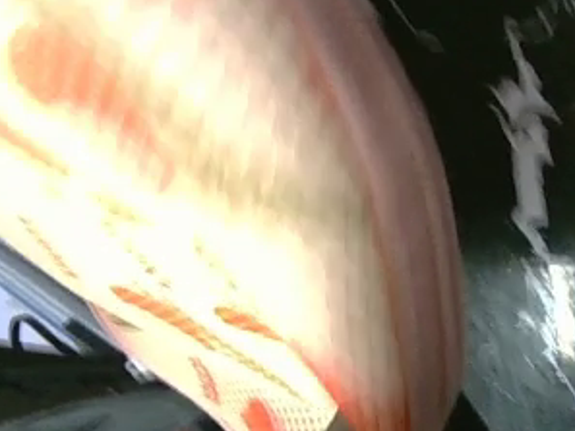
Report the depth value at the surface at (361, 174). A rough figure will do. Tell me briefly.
I'd say 103 millimetres.
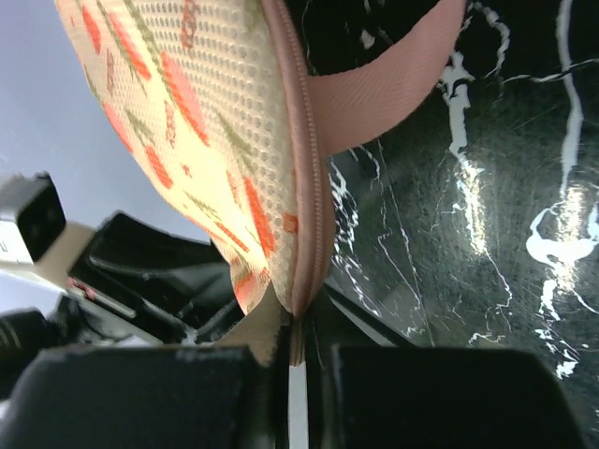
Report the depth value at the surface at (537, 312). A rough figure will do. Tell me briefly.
I'd say 161 millimetres.
